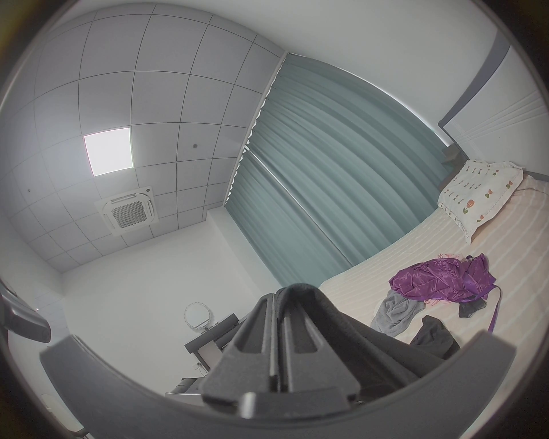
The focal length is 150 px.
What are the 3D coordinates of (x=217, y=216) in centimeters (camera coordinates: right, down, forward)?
(-131.9, -7.2, 333.8)

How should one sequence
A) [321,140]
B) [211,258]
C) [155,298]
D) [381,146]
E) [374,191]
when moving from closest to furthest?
[381,146] → [374,191] → [321,140] → [155,298] → [211,258]

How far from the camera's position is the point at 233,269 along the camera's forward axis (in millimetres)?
3078

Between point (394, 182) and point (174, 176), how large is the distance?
292.6 cm

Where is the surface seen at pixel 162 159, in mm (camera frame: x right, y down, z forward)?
(-1556, -841, 1680)

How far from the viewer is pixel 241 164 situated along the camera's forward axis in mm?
2699

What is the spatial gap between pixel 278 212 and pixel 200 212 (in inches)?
75.22

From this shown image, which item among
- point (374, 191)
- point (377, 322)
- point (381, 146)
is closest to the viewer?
point (377, 322)

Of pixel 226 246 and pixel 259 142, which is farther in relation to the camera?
pixel 226 246

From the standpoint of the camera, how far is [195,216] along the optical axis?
3.18 meters

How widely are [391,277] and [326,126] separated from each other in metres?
1.64

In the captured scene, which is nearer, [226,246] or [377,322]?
[377,322]

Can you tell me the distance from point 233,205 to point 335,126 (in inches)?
101.76

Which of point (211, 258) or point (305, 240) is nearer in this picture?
point (305, 240)

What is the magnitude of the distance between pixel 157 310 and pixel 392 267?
10.997 feet

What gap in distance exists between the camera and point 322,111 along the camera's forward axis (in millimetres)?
1456

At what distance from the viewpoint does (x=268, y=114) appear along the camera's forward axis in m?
1.95

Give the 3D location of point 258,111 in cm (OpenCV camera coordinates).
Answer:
(-25.3, -172.2, 203.9)

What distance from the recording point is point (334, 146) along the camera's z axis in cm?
151.9

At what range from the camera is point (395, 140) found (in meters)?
1.08

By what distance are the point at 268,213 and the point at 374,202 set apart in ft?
5.51

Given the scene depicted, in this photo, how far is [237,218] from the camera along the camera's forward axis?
336.9cm

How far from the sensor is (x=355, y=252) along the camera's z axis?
1.72 m
